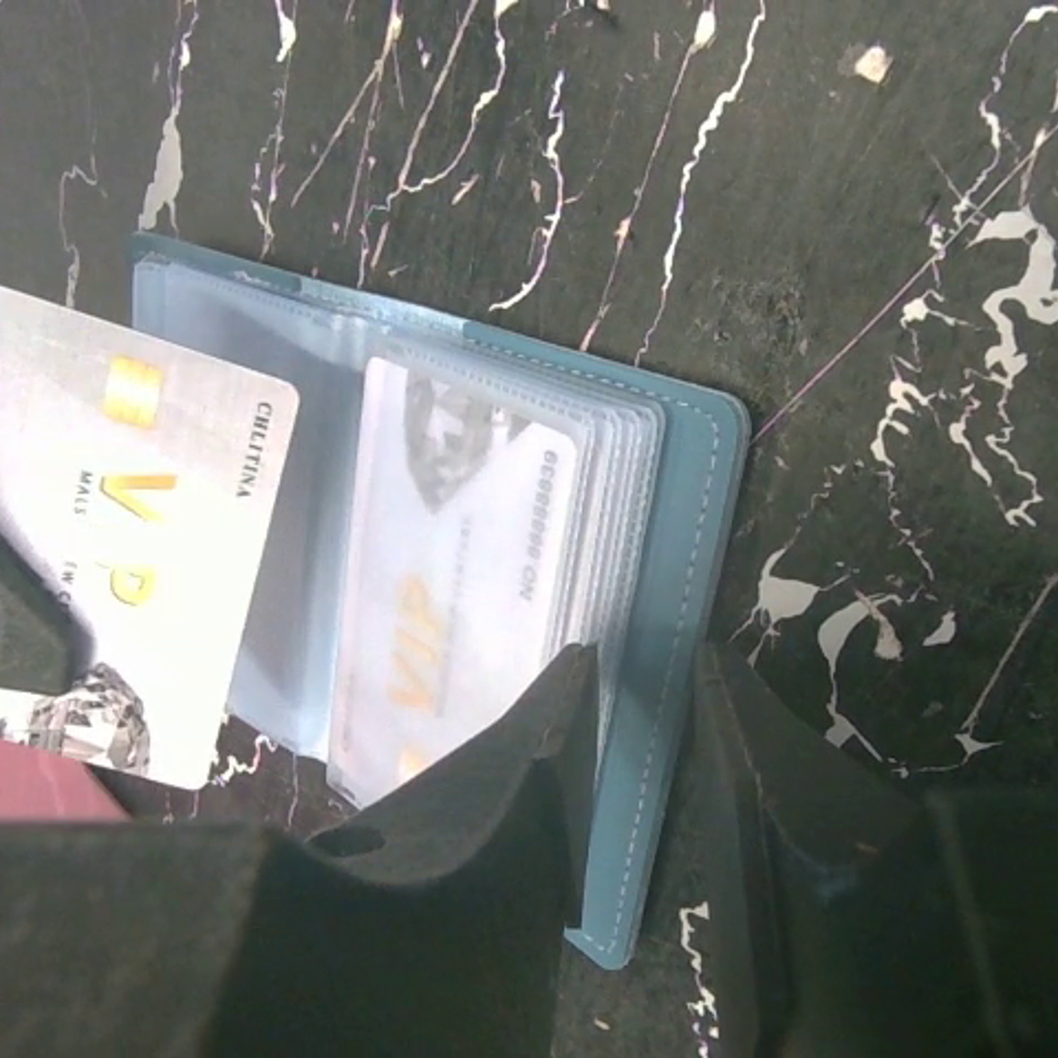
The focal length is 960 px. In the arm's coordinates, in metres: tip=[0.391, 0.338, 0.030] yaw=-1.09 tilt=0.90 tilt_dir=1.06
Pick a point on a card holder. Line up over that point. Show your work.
Card holder: pixel (250, 314)
Spot straight below the gripper: (643, 638)
Gap right in the picture ≈ -0.089 m
Gap up in the picture ≈ 0.056 m
Picture right, in the arm's axes = (cos(yaw), sin(yaw)) = (cos(-1.09), sin(-1.09)) = (0.462, -0.887)
Picture up, in the arm's axes = (-sin(yaw), cos(yaw)) = (0.887, 0.462)
Move = gap right * picture right + gap up * picture up = -0.089 * (0.462, -0.887) + 0.056 * (0.887, 0.462) = (0.009, 0.105) m
New position = tip + move = (0.391, 0.338) + (0.009, 0.105) = (0.400, 0.443) m
Distance to move = sqrt(0.009^2 + 0.105^2) = 0.105 m
Lined up to begin with (within 0.02 m)? 0.105 >= 0.02, so no
